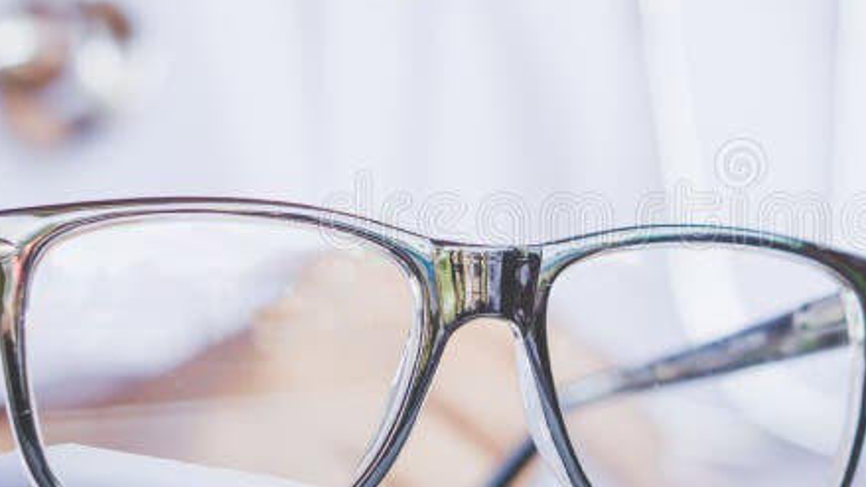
Which one is closer to the lens, the eyeglass temple arm at (685, 367) or the stethoscope chest piece, in this image?
Answer: eyeglass temple arm
In this picture, how far from the camera is the eyeglass nose bridge in cm?
Answer: 26
What is the depth value of point (807, 206) in cm?
Answer: 44
What distance is point (651, 298) from the camera at in cm?
Answer: 45
